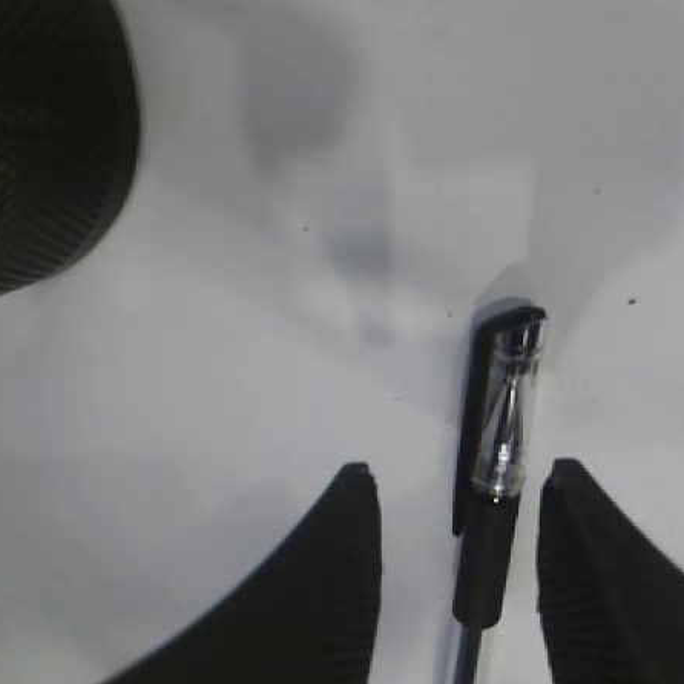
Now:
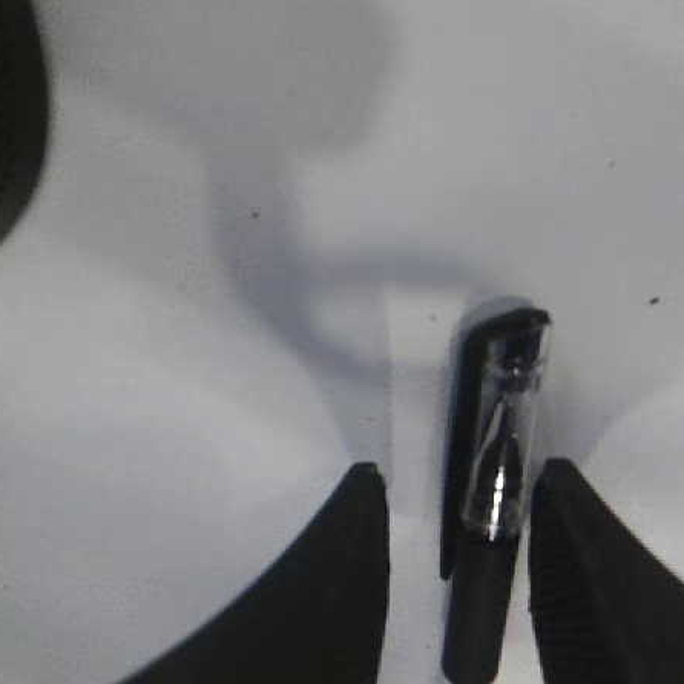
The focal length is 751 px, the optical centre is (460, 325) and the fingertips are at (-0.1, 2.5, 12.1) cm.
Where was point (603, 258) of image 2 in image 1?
[589, 265]
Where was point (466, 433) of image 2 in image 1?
[476, 409]
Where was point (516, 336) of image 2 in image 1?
[518, 329]
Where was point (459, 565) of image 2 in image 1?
[468, 522]
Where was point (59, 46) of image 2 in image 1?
[147, 81]
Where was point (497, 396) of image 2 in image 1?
[502, 378]
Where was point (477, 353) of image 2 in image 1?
[487, 342]
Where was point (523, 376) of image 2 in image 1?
[524, 361]
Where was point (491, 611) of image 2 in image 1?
[496, 562]
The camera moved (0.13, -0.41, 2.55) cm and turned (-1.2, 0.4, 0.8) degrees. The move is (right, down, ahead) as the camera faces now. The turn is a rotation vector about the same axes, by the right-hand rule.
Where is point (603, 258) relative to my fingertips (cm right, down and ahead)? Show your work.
Same point in image 1: (589, 265)
Lens distortion: small
Without the rotation = (589, 265) rotated by (1.2, -0.4, -0.8) degrees = (583, 247)
Shift in x = 583 − 603 = -20 px
Pixels from centre = 583 − 460 = 123 px
Depth = (focal length × move right − pixels from centre × move ahead) / shift = (751 × 0.13 − 123 × 2.55) / (-20) = (97.63 − 313.65) / (-20) = -216.02 / (-20) = 10.8 cm
Right of the camera = (x − centre x) × depth / focal length = (603 − 460) × 10.8 / 751 = 2.1 cm
Down from the camera = (y − centre y) × depth / focal length = (258 − 325) × 10.8 / 751 = -1.0 cm
Offset = (right, down, depth) − fingertips = (2.1, -1.0, 10.8) − (-0.1, 2.5, 12.1) = (2.2, -3.5, -1.3) cm
Between the fingers? no
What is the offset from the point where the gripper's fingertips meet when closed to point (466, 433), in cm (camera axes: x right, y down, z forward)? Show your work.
Same point in image 1: (476, 409)
Lens distortion: small
Without the rotation = (476, 409) rotated by (1.2, -0.4, -0.8) degrees = (472, 393)
Shift in y = 393 − 433 = -40 px
Pixels from centre = 393 − 325 = 68 px
Depth = (focal length × move down − pixels from centre × move ahead) / shift = (751 × (-0.41) − 68 × 2.55) / (-40) = (-307.91 − 173.4) / (-40) = -481.31 / (-40) = 12.0 cm
Right of the camera = (x − centre x) × depth / focal length = (466 − 460) × 12.0 / 751 = 0.1 cm
Down from the camera = (y − centre y) × depth / focal length = (433 − 325) × 12.0 / 751 = 1.7 cm
Offset = (right, down, depth) − fingertips = (0.1, 1.7, 12.0) − (-0.1, 2.5, 12.1) = (0.2, -0.8, -0.1) cm
Between the fingers? yes
